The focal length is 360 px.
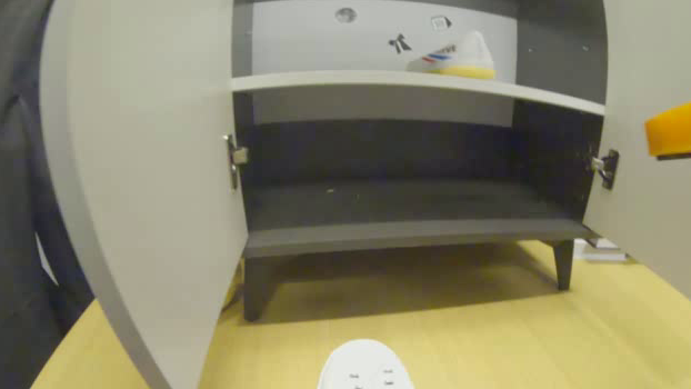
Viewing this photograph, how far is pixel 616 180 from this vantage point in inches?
14.66

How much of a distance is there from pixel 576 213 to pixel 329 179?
1.355ft

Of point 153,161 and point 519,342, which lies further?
point 519,342

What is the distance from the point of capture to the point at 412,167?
0.636m

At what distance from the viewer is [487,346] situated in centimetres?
36.0

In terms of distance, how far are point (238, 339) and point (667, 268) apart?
0.537 meters

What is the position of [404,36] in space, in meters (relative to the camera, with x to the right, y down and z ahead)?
(0.097, -0.335, 0.584)

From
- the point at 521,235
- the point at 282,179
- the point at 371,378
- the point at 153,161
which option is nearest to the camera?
the point at 153,161

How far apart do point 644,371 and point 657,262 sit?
0.537 ft

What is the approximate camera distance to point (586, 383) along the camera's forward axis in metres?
0.276

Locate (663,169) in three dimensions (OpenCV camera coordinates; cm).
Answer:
(36.0, -6.5, 29.0)

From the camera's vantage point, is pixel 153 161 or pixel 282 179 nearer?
pixel 153 161

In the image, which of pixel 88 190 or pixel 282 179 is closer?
pixel 88 190

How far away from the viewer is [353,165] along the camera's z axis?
2.052 feet

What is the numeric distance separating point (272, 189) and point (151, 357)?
47.0 centimetres

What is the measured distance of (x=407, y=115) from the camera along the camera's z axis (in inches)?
24.10

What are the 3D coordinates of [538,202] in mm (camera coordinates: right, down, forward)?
(320, 1, 535)

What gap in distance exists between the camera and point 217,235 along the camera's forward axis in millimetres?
289

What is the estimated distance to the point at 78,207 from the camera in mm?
116

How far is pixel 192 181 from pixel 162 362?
0.466 ft

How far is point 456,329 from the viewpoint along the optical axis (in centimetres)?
39.7

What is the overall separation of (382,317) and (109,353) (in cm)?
37.6

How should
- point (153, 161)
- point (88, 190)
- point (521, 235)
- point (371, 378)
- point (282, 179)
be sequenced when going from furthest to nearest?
point (282, 179), point (521, 235), point (371, 378), point (153, 161), point (88, 190)
